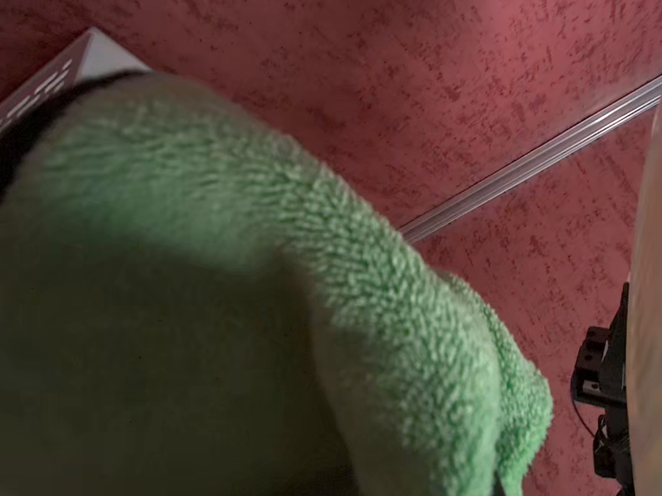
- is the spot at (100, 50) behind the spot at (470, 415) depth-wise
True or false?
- true
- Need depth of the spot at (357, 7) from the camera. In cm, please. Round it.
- approximately 39 cm
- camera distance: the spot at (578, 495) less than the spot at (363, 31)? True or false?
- false
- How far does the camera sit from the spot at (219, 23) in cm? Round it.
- approximately 38 cm
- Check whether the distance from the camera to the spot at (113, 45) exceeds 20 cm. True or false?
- true
